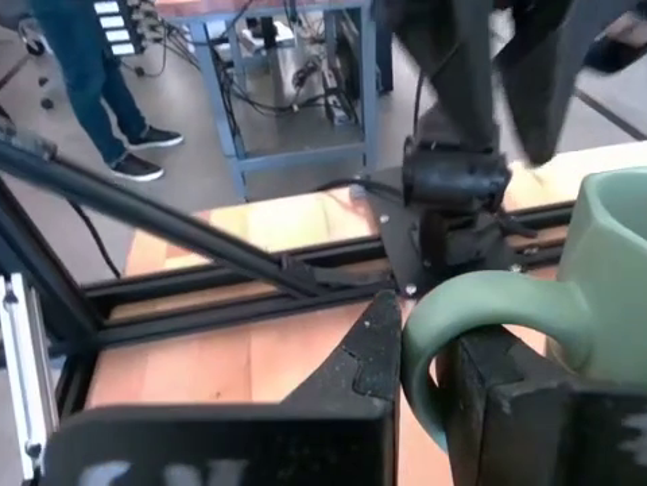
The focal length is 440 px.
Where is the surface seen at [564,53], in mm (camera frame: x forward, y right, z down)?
(154, 89, -70)

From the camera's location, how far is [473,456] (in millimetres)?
65

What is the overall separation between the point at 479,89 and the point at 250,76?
255.2cm

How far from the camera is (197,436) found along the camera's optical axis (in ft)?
0.118

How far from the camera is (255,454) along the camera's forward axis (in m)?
0.036

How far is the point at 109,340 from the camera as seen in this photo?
1.373ft

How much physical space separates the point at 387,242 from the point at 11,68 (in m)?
3.777

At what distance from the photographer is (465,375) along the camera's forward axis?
0.068 metres

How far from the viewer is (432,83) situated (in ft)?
0.542

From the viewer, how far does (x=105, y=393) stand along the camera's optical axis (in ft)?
1.285

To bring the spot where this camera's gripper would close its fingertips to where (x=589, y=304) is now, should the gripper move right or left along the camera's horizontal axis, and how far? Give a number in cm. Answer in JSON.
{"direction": "right", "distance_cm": 3.2}

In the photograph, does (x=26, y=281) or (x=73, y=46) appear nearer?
(x=26, y=281)

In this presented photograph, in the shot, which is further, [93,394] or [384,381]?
[93,394]

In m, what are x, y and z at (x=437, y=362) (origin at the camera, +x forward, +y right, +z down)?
(0.083, 0.022, 0.023)

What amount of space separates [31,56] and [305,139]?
2.774 m

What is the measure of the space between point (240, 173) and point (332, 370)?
1.790 meters

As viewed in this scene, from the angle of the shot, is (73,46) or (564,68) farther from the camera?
(73,46)

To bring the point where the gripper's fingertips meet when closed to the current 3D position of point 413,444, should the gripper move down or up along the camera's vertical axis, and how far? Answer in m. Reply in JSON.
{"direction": "down", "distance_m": 0.134}

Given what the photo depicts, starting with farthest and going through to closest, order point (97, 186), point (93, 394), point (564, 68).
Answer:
point (93, 394)
point (97, 186)
point (564, 68)

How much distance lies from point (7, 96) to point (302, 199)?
3.220 meters

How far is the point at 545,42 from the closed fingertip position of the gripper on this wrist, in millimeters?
129

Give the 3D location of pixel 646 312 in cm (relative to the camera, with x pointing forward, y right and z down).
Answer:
(7.0, 5.6, 1.2)

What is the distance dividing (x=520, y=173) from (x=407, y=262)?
0.806ft

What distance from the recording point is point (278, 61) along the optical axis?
2582 millimetres

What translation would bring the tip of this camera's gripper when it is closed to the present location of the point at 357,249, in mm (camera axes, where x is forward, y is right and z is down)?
(349, 17, -12)

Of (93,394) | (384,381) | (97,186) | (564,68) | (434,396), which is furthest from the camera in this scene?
(93,394)

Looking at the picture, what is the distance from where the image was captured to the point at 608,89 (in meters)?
2.367
